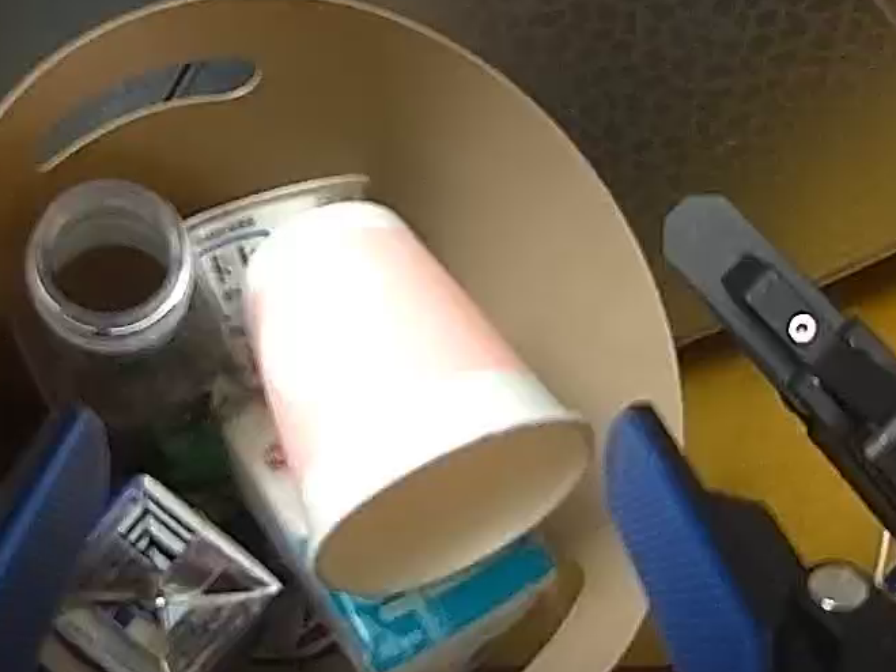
Tell me the actual length of the white paper cup at (426, 446). Answer in a sentence.
Answer:
Physically, the white paper cup at (426, 446) is about 9.2 centimeters in length.
How far is the beige round trash bin from where the picture was taken? Answer in a sentence.
Answer:
In this image, the depth of the beige round trash bin is roughly 26.7 centimeters.
How far do you reckon the beige round trash bin at (351, 90) is from the white paper cup at (426, 446)? Answer in a sentence.
Answer:
distance from the beige round trash bin at (351, 90) to the white paper cup at (426, 446) is roughly 13.7 centimeters
